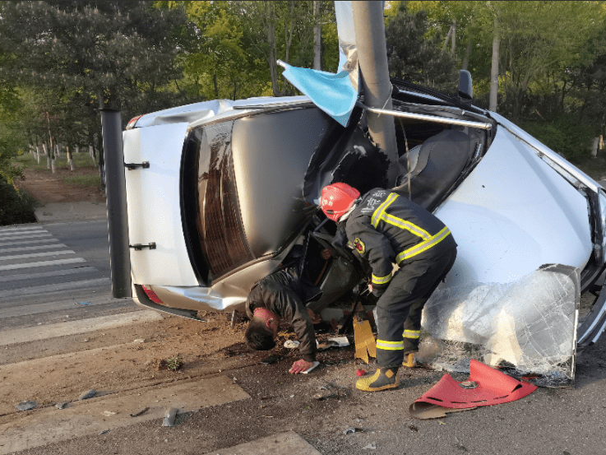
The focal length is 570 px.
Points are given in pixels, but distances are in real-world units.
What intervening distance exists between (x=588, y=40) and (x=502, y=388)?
25.8 metres

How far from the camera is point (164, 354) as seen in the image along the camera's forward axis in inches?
168

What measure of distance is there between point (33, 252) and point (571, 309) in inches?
323

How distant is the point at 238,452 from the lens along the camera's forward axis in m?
2.84

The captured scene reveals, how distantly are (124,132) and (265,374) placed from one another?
2.07 m

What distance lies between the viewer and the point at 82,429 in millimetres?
3129

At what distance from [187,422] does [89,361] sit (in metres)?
1.39

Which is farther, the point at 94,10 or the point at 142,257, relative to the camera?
the point at 94,10

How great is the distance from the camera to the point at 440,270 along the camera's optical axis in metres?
3.44

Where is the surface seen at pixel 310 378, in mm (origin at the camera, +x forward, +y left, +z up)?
(3740, -49, -993)

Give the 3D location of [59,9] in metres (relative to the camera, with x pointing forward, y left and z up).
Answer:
(15.62, 6.63, 5.94)

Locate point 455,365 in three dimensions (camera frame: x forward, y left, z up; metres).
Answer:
(3.61, -0.97, -0.88)

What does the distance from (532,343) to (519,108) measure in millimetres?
25047

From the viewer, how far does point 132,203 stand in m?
4.12

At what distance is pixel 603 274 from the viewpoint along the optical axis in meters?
3.78

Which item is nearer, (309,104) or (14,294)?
(309,104)

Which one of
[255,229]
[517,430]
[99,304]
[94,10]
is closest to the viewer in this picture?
[517,430]

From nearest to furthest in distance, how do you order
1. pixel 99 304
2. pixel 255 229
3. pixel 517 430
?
pixel 517 430 < pixel 255 229 < pixel 99 304

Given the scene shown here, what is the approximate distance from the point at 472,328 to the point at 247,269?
1546 mm

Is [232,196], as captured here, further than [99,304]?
No

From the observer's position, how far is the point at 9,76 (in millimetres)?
16451

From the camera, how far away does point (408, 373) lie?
3742mm

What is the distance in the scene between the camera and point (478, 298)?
3.42 metres
